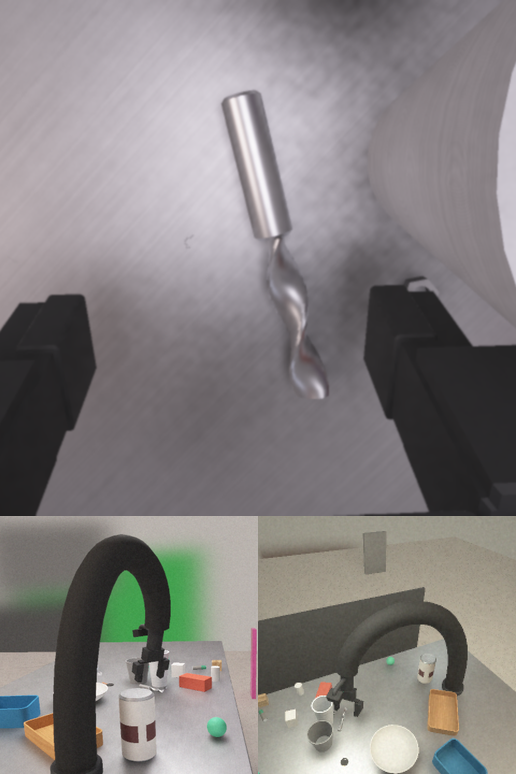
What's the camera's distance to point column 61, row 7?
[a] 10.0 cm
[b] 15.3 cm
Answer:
b
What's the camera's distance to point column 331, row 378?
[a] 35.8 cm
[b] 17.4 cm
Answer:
b
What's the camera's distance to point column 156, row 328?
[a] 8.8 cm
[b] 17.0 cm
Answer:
b
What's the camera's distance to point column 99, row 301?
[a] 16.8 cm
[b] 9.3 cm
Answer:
a
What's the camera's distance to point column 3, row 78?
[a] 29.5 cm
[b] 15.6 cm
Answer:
b
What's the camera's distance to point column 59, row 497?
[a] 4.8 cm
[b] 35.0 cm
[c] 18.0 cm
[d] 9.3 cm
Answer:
c
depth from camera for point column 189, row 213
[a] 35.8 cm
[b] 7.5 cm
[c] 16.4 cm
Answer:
c
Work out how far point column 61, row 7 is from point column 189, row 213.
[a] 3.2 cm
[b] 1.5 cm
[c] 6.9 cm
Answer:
c
